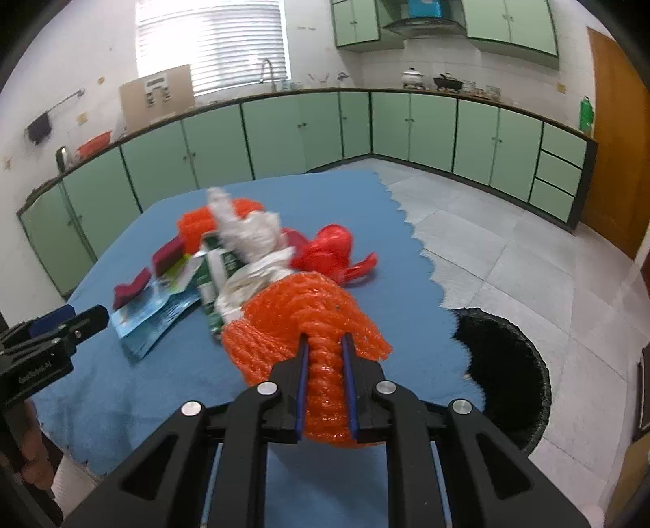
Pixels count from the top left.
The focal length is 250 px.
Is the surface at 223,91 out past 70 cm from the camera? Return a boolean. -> true
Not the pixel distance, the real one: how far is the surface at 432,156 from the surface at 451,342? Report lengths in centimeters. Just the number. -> 225.6
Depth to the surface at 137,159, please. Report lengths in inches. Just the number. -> 43.7
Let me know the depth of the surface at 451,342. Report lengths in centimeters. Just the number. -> 17.3
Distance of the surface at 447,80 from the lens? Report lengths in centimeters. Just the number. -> 146.9
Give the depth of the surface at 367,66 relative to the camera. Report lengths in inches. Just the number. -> 89.3
